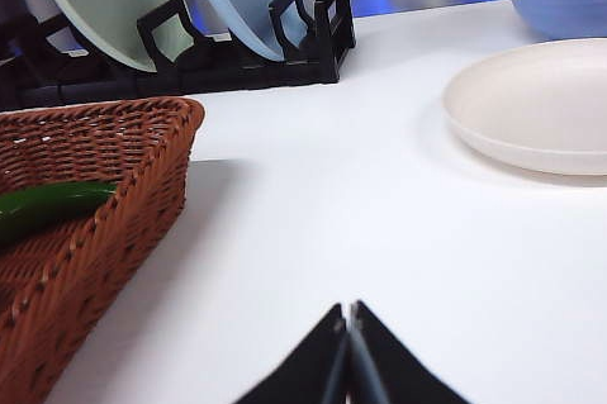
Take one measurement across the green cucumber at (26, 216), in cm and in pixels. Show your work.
Physical size ~ 2.9 cm
Opposite edges: (16, 190), (33, 234)
Size in pixels = sqrt((33 - 16)**2 + (234 - 190)**2) = 47 px
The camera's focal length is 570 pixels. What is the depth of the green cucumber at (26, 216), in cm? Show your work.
Distance from the camera = focal length * physical size / size in pixels = 570 * 2.9 / 47 = 35.2 cm
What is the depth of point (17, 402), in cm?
24.1
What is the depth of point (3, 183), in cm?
42.2
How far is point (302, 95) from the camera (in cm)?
55.6
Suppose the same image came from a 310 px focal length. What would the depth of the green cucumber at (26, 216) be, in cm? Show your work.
Distance from the camera = focal length * physical size / size in pixels = 310 * 2.9 / 47 = 19.1 cm
